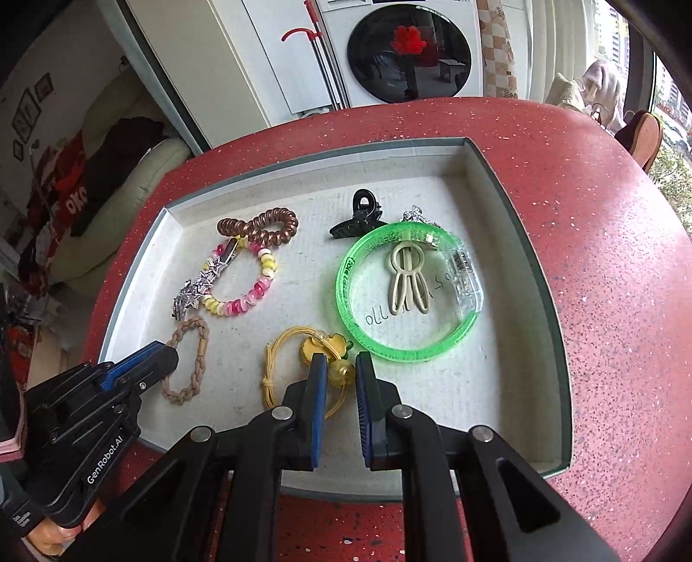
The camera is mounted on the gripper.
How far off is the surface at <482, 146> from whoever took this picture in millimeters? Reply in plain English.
Roughly 200mm.
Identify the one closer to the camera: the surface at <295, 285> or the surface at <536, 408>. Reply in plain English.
Should be the surface at <536, 408>.
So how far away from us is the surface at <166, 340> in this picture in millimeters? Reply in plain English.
That's 176mm.
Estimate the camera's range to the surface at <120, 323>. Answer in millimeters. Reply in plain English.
It's about 168mm away.
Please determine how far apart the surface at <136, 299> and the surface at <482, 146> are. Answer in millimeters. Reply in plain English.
Looks like 353mm.
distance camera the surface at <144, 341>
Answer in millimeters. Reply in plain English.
It's roughly 184mm from the lens.
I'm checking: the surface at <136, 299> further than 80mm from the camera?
Yes
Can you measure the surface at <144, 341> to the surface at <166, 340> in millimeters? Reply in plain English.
Best guess: 34mm.
